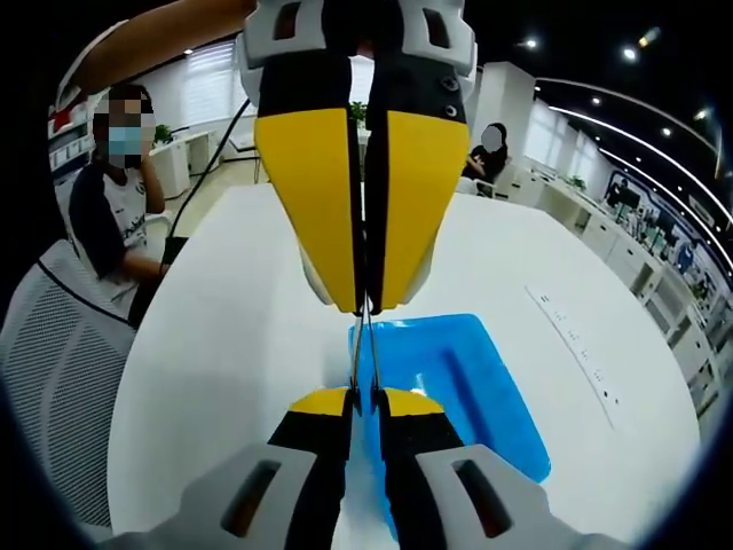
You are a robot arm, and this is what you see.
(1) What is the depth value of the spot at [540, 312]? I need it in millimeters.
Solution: approximately 306 mm
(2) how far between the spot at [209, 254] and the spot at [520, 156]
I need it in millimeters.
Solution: approximately 4888 mm
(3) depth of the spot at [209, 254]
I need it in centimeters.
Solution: approximately 31.3 cm
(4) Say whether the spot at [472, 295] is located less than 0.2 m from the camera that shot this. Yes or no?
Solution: no
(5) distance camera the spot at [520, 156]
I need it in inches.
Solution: approximately 133.5 in
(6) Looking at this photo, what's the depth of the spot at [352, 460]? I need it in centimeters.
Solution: approximately 14.8 cm
